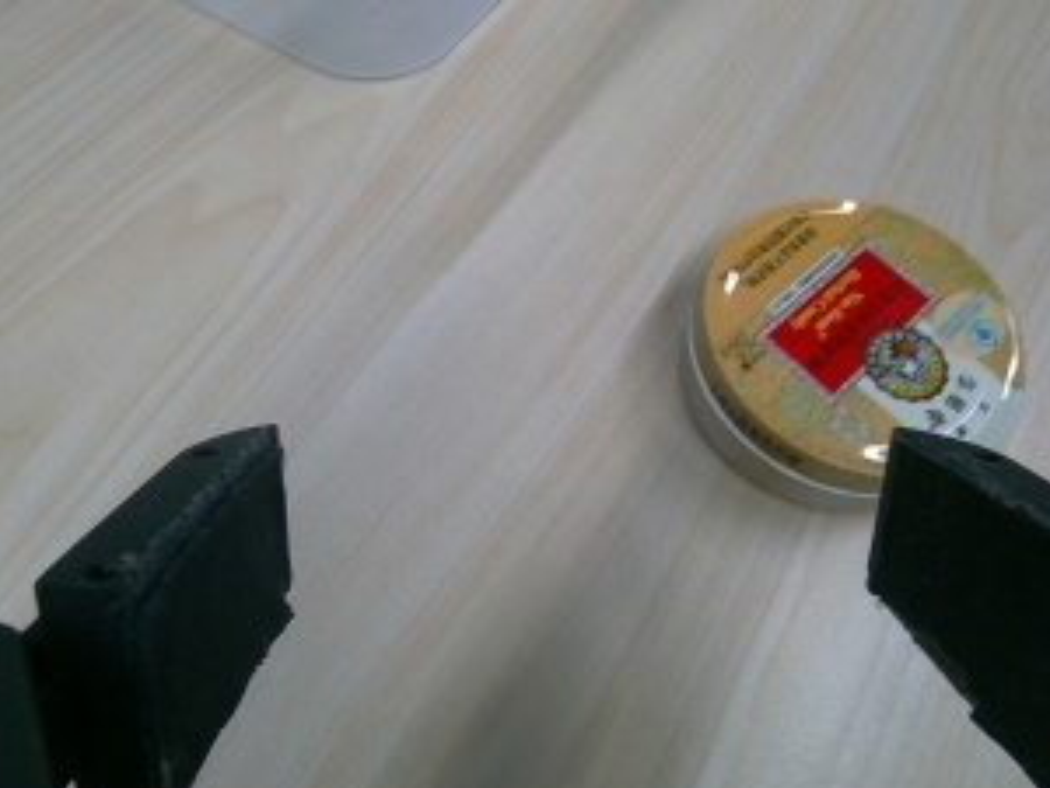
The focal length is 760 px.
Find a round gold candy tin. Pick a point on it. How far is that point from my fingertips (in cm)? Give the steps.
Where the fingertips would meet: pixel (583, 464), depth ≈ 11.2 cm
Round gold candy tin: pixel (852, 337), depth ≈ 16.0 cm
Forward = object depth - fingertip depth = 16.0 - 11.2 = 4.8 cm
Right of the fingertips ≈ 6.2 cm
Down from the fingertips ≈ -2.4 cm
Distance = √(forward² + right² + down²) = √(4.8² + 6.2² + (-2.4)²) = 8.2 cm
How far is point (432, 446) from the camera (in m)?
0.170
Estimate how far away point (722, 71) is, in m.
0.225
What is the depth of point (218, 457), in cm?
8.4
